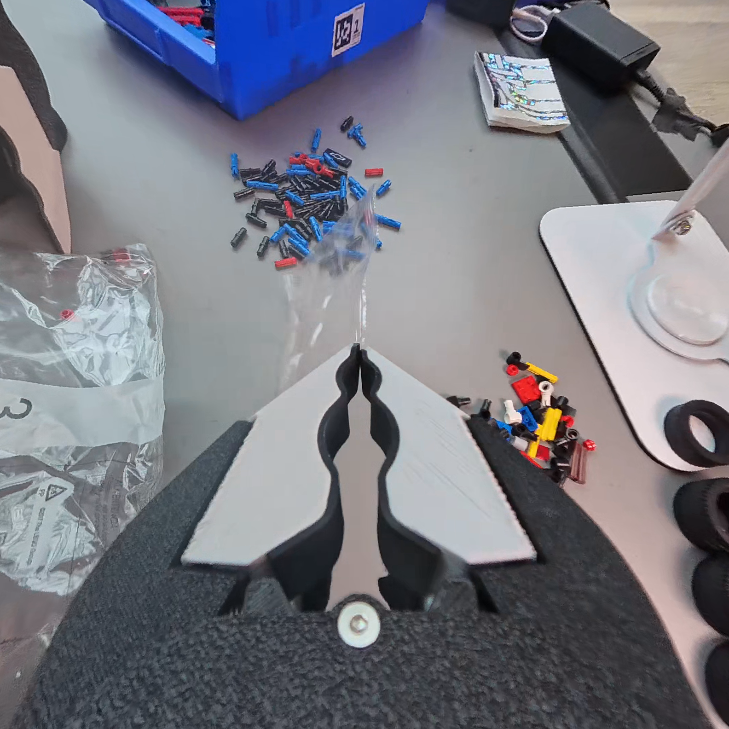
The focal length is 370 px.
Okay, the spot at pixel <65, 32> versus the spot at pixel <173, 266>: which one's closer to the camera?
the spot at pixel <173, 266>

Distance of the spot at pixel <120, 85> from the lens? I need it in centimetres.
33.3 cm

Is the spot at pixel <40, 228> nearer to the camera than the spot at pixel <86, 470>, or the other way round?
the spot at pixel <86, 470>

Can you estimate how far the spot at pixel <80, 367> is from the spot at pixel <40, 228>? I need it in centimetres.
11.7 cm

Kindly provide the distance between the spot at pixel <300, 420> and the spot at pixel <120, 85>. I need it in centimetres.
39.9 cm

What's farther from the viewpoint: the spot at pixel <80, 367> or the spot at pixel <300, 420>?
the spot at pixel <80, 367>

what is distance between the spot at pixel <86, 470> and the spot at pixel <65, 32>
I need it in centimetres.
41.7 cm

